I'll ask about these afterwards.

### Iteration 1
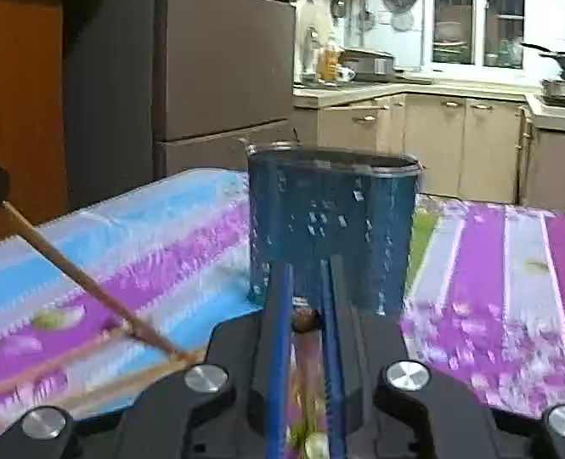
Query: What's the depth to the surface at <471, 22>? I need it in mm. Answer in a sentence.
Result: It's about 3373 millimetres away.
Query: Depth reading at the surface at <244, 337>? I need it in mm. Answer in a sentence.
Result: It's about 101 millimetres away.
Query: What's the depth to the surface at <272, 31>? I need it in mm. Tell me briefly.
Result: About 1354 millimetres.
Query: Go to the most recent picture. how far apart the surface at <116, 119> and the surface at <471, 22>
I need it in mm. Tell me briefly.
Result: Estimated: 3078 millimetres.

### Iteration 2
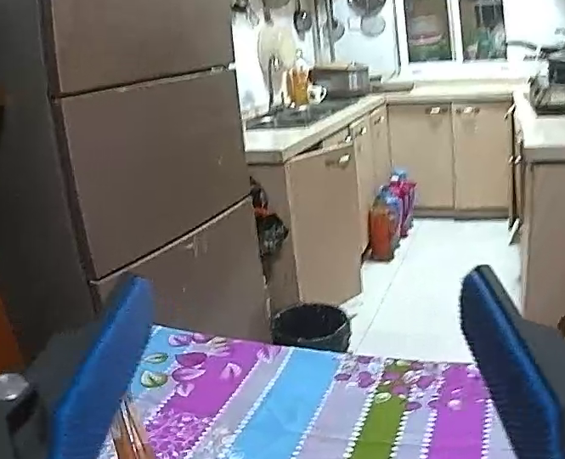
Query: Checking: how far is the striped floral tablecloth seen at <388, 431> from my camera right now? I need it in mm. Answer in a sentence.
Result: Its depth is about 552 millimetres.
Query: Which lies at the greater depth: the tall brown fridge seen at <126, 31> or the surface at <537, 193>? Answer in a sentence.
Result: It would be the surface at <537, 193>.
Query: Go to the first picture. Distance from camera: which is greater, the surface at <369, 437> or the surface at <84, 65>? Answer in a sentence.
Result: That would be the surface at <84, 65>.

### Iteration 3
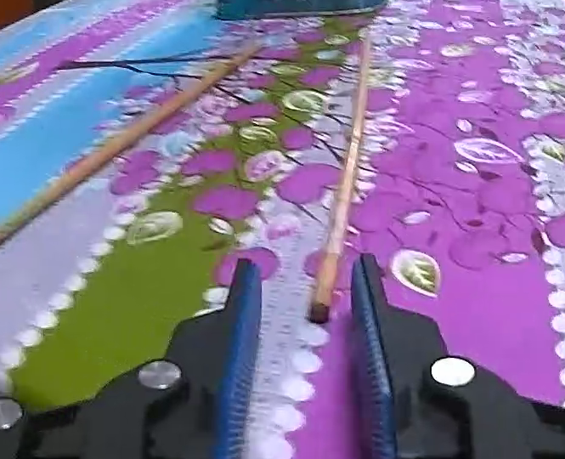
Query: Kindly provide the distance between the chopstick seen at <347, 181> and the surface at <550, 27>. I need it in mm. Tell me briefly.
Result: ~239 millimetres
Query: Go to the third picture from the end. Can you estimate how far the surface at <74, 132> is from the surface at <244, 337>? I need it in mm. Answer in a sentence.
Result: They're about 1295 millimetres apart.
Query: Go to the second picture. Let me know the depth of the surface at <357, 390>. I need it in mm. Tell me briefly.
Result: 630 millimetres from the camera.
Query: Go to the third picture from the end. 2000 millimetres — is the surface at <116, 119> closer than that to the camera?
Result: yes
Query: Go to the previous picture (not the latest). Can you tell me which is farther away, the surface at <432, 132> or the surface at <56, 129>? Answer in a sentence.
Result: My answer is the surface at <432, 132>.
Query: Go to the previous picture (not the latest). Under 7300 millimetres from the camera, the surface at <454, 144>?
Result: yes
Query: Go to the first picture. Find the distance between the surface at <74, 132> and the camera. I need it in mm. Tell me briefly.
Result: Close to 1253 millimetres.
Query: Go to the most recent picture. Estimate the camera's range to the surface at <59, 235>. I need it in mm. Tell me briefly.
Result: Roughly 183 millimetres from the viewpoint.
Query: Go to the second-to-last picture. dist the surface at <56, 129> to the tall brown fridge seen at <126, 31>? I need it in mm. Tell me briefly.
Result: Somewhere around 240 millimetres.
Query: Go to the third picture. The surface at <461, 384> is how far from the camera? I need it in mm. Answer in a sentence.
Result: It's about 76 millimetres away.
